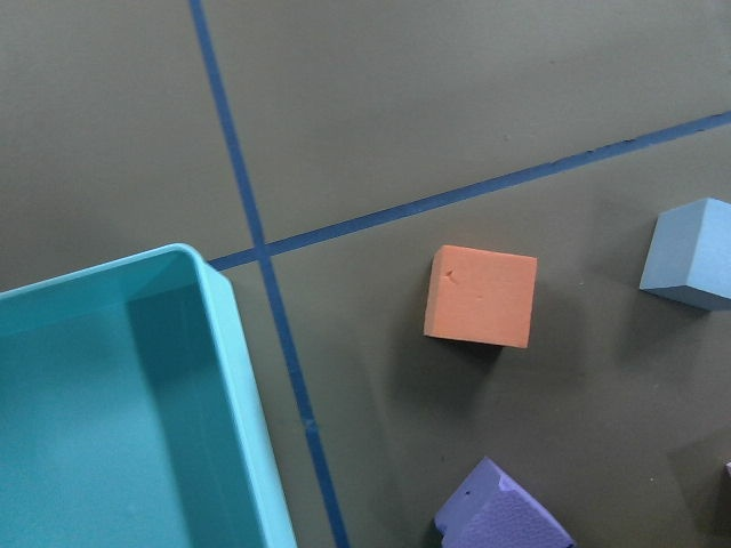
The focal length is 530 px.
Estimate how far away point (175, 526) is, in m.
0.389
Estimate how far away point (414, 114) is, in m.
0.415
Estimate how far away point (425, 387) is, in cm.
40.0
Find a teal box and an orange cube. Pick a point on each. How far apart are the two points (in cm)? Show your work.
Teal box: pixel (135, 438), depth ≈ 39.3 cm
Orange cube: pixel (481, 290), depth ≈ 34.7 cm
Offset across the image ≈ 27.0 cm
Depth offset = 39.3 - 34.7 = 4.6 cm
Straight-line distance = sqrt(offset across the image^2 + depth offset^2) = sqrt(27.0^2 + 4.6^2) = 27.4 cm
